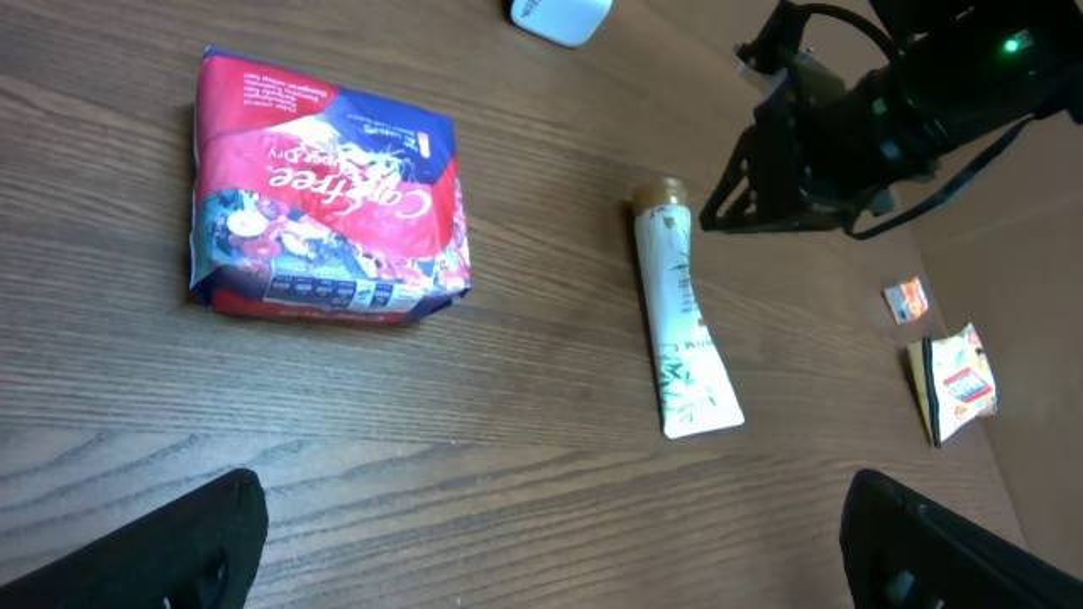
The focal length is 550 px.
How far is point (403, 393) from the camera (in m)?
0.312
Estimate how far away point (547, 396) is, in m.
0.369
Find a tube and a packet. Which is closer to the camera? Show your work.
Tube: pixel (701, 408), depth ≈ 42.5 cm
Packet: pixel (329, 219), depth ≈ 25.8 cm
Depths: 25.8 < 42.5
Closer to the camera: packet
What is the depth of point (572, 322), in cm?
40.5
